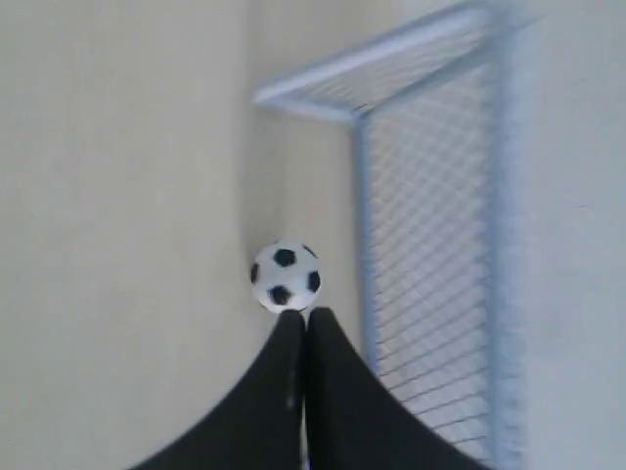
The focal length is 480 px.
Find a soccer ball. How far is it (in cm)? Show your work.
Location: (285, 277)
Endpoints: (252, 281), (318, 271)
Span in pixels = √((318 − 252)² + (281 − 271)²) = 67 px
Actual span ≈ 2.9 cm
Distance from the camera = focal length × actual span ÷ span in pixels = 480 × 2.9 ÷ 67 = 20.8 cm
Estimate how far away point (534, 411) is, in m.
0.281
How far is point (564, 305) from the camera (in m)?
0.265
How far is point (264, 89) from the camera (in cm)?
22.6
